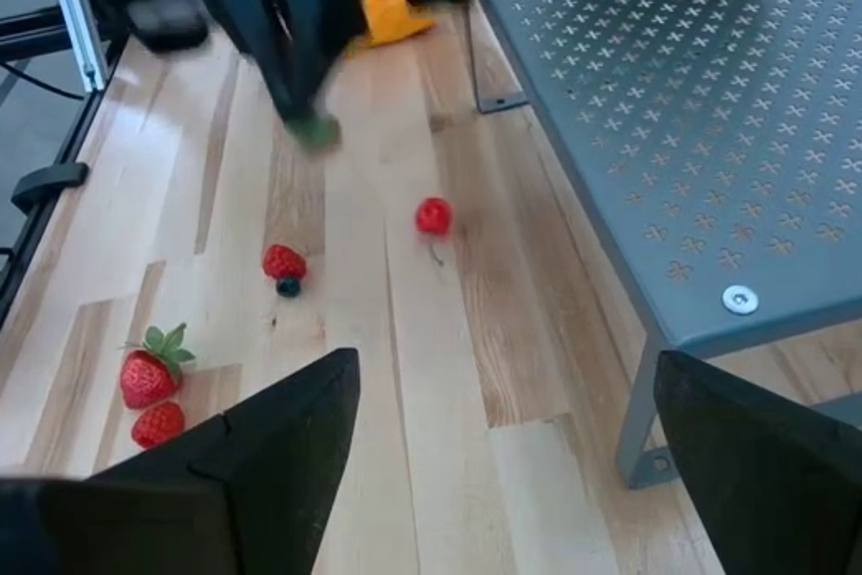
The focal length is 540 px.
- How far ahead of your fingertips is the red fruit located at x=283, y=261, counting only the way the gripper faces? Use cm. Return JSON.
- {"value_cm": 23.2}
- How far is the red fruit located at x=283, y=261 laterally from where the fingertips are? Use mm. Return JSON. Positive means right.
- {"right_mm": -125}
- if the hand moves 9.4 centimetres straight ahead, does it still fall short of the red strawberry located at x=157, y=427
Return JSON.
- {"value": true}
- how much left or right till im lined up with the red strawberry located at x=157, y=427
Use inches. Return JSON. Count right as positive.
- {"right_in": -6.8}
